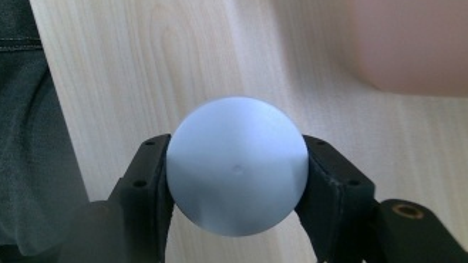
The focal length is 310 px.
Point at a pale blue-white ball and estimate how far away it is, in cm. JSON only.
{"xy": [235, 165], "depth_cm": 8.6}
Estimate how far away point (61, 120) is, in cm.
25.5
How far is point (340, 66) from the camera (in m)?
0.171
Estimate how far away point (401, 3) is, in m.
0.164
